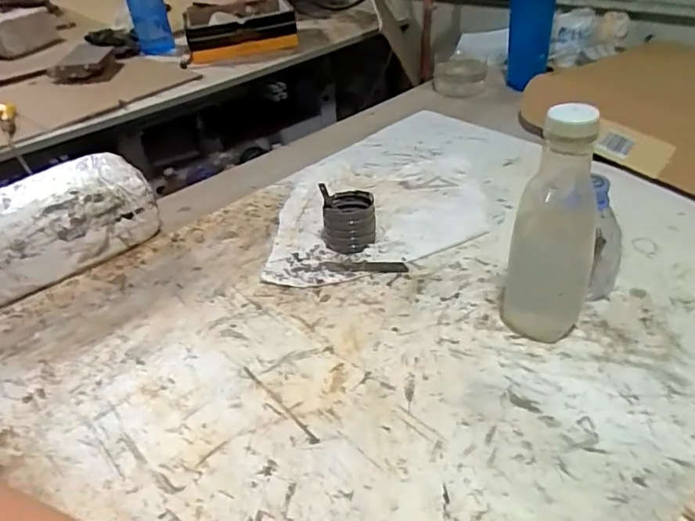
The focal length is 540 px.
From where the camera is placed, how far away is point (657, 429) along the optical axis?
447mm

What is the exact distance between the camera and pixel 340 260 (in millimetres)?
672

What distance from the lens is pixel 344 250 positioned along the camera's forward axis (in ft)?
2.248

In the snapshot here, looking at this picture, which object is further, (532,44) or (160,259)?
(532,44)

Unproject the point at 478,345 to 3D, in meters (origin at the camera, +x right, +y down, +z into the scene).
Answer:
(0.132, 0.085, 0.540)

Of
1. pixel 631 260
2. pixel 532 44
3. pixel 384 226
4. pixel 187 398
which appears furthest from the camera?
pixel 532 44

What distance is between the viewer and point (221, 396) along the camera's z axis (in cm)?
51.7

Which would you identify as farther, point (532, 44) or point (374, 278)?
point (532, 44)

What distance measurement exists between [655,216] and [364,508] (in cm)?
52.1

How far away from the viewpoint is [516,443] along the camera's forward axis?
448mm

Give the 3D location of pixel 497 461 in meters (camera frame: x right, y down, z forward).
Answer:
(0.122, 0.163, 0.436)

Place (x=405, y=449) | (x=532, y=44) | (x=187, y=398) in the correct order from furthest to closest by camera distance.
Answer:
(x=532, y=44) > (x=187, y=398) > (x=405, y=449)

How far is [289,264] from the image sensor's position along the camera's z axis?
0.671 metres

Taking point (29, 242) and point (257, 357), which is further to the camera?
point (29, 242)

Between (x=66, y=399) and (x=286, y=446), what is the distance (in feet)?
0.776

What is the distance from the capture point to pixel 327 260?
2.211 ft

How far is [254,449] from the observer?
0.466 metres

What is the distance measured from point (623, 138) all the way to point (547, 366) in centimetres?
43.0

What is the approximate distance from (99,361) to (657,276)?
2.018 ft

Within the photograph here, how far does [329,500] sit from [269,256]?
344 millimetres

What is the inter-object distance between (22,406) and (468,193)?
58.9cm

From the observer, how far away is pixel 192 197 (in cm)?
87.4

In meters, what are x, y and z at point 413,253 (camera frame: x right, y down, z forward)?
(0.082, -0.008, 0.665)
